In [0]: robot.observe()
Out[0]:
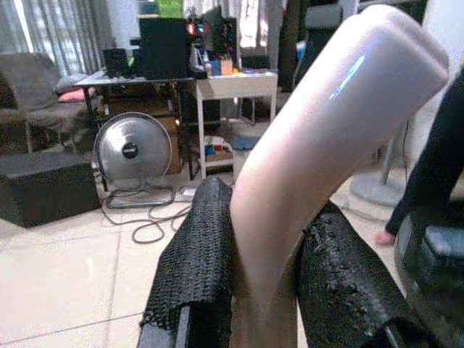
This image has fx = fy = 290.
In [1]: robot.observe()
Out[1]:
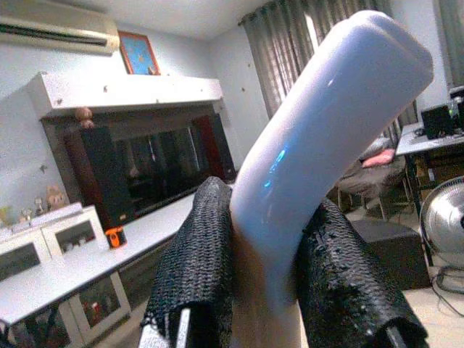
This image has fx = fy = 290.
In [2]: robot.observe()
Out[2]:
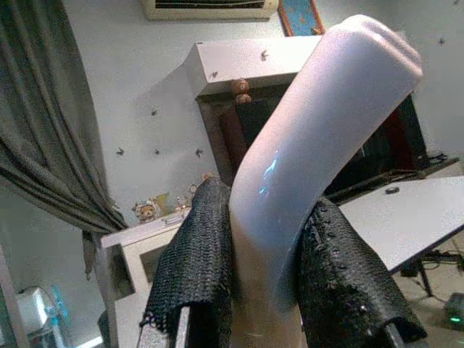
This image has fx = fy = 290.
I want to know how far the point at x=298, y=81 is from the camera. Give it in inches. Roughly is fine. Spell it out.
three inches
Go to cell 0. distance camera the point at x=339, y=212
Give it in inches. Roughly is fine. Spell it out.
three inches
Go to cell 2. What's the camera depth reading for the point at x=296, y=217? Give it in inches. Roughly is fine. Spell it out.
three inches
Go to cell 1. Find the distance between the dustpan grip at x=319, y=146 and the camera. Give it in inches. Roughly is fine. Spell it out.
three inches
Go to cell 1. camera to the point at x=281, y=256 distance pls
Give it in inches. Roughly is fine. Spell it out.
three inches
